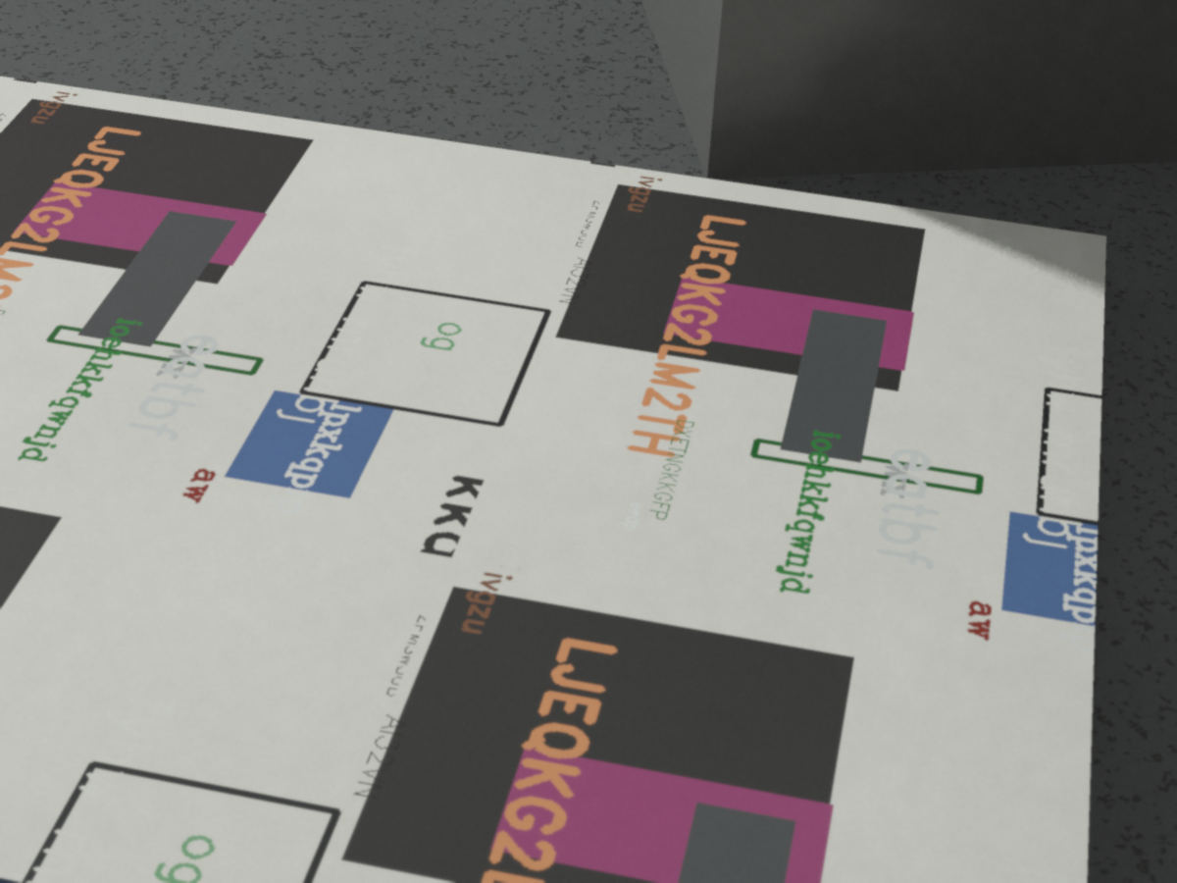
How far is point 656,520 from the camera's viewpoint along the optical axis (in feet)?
0.904

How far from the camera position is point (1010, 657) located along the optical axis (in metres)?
0.257

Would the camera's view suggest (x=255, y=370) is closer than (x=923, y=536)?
No

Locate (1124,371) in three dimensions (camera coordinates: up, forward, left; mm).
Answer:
(11, 326, -85)

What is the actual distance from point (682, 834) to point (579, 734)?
1.9cm

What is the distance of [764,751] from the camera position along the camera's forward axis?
243 millimetres

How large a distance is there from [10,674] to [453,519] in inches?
2.39

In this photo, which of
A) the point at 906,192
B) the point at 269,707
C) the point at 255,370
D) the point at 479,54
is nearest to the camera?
the point at 269,707

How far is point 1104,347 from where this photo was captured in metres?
0.331

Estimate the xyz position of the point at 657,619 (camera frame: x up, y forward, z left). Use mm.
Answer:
(-23, 260, -9)

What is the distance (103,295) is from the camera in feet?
1.026

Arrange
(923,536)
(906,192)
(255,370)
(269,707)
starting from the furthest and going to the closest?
(906,192) → (255,370) → (923,536) → (269,707)

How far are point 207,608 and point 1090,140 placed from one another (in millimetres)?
197

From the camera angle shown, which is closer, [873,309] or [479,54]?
[873,309]

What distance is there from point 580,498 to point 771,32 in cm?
11.2

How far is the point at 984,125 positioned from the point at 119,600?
18.7cm

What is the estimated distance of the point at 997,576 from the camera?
26.9 centimetres

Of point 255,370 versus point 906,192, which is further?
point 906,192

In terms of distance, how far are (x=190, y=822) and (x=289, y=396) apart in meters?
0.081

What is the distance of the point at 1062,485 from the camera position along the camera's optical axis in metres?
0.285

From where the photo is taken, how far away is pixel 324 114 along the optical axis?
381mm

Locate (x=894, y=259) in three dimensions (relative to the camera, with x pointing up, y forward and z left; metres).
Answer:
(0.029, 0.330, -0.049)

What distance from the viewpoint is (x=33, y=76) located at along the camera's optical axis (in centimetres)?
38.8
